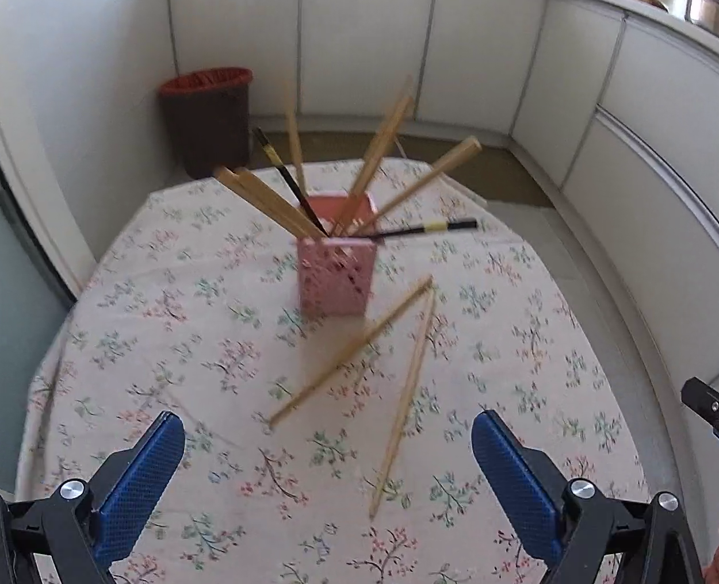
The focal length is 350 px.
Which is at a greater distance from the camera, the pink perforated holder at (336, 278) or the floral tablecloth at (227, 517)?
A: the pink perforated holder
B: the floral tablecloth
Answer:
A
Next, the distance between the floral tablecloth at (227, 517) and the spot at pixel (438, 394).
A: 25.8 inches
B: 14.8 inches
C: 8.4 inches
Answer:
C
Which one is farther, camera-wise: the spot at pixel (193, 122) or the spot at pixel (286, 288)?
A: the spot at pixel (286, 288)
B: the spot at pixel (193, 122)
Answer:
B
Need the closer of the spot at pixel (318, 153) and the spot at pixel (610, 149) to the camera.
A: the spot at pixel (610, 149)
B: the spot at pixel (318, 153)
Answer:
A
How far off is the spot at pixel (597, 388) from whoever took this picture?
A: 50.7 inches
B: 20.6 inches
C: 32.3 inches
D: 13.1 inches
Answer:
D
What's the depth of the spot at pixel (144, 571) in this frame?
A: 30.6 inches
B: 14.5 inches
C: 64.5 inches
D: 6.9 inches
Answer:
D
Check: the spot at pixel (438, 394) nearer than 20 inches to camera?
A: No
B: Yes
Answer:
B
how far is the pink perforated holder at (336, 278) from the spot at pixel (318, 153) in real life
A: 67.3 inches
B: 35.0 inches
Answer:
B
